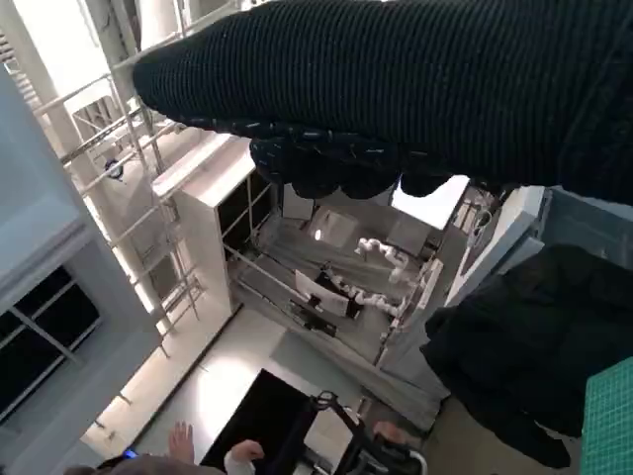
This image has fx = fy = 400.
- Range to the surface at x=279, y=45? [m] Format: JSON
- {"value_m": 0.075}
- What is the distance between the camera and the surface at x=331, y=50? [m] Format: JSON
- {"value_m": 0.071}
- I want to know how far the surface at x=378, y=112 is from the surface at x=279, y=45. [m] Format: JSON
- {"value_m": 0.023}
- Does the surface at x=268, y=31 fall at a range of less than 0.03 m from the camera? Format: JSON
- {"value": false}
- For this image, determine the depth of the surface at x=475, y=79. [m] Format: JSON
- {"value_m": 0.064}
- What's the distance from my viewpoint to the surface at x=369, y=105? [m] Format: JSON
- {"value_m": 0.072}
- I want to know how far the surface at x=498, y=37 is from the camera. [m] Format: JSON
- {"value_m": 0.061}
